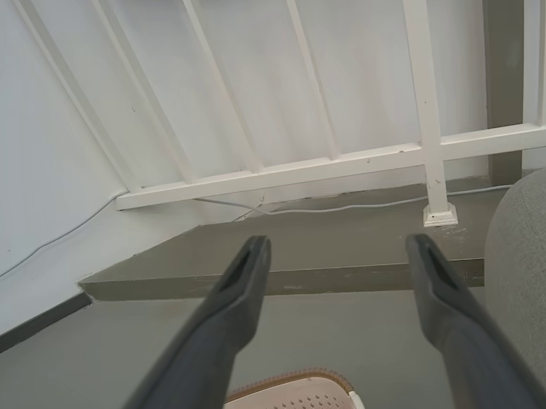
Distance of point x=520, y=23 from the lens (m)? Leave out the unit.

0.646

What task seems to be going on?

The gripper may be moving toward or away from the pale pink container, but the exact task isn't clear.

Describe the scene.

A white railing stands on a grey ledge in front of white walls, with a thin pale cable running along behind it. Two dark gripper fingers reach in from the bottom, with the rim of a pale pink perforated container between them. A rounded grey object is partly visible at the right edge.

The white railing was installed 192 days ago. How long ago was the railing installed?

The railing was installed 192 days ago.

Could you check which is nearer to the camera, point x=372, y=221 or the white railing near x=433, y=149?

white railing near x=433, y=149

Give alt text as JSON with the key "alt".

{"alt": "Gripper's view of a white railing on a grey ledge, with a pale pink perforated container below"}

